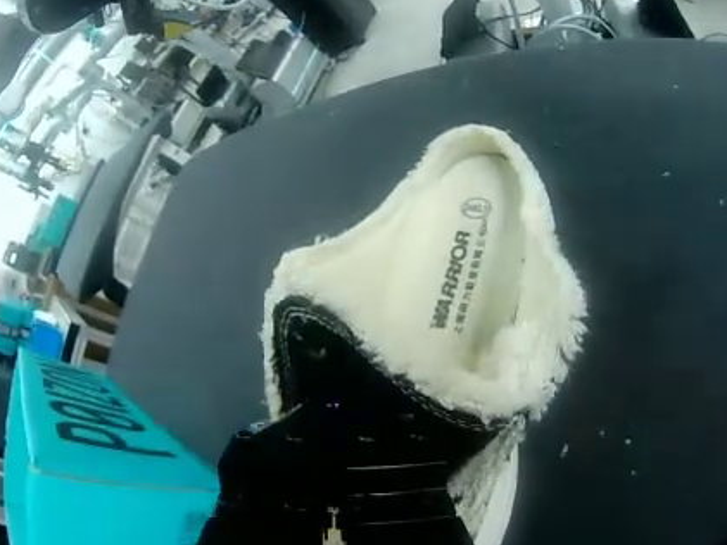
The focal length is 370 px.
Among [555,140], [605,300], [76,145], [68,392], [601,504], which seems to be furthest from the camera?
[76,145]

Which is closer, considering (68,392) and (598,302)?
(598,302)

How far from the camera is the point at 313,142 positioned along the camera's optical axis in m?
0.345

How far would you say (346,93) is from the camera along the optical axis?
35.2 centimetres

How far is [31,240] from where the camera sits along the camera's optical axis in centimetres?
364.5

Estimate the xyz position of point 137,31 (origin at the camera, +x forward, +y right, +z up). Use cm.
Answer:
(21.4, -18.6, 20.6)

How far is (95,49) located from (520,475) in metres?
1.983

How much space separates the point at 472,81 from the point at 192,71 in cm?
384.3

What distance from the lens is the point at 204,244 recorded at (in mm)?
397

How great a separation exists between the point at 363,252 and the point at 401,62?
177.3 cm

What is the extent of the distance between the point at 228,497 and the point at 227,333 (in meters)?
0.262

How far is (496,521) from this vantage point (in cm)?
13.5

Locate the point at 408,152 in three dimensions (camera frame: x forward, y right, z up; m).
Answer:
(0.265, 0.035, 0.090)

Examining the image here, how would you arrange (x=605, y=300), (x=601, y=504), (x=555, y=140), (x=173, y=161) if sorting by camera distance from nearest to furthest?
(x=601, y=504), (x=605, y=300), (x=555, y=140), (x=173, y=161)

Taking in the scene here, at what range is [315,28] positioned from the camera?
1.807 m

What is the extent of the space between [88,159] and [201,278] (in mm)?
4781

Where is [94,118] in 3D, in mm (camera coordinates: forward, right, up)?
(3316, -3298, 1945)

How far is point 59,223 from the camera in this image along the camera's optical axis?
1.803 metres

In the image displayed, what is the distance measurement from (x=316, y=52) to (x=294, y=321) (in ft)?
7.134

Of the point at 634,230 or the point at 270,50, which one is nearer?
the point at 634,230

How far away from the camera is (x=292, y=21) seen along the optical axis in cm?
176.8

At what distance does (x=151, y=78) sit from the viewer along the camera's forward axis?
2.850m
